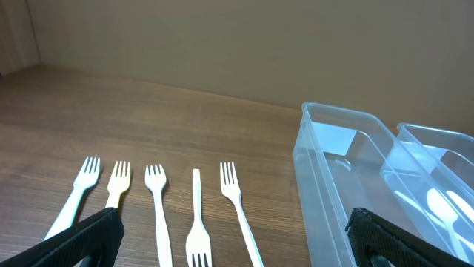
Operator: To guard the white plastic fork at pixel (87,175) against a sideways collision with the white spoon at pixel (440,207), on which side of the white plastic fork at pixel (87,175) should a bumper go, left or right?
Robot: right
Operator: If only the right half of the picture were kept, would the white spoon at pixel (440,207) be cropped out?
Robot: no
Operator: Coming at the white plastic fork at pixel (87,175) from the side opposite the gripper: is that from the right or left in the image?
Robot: left
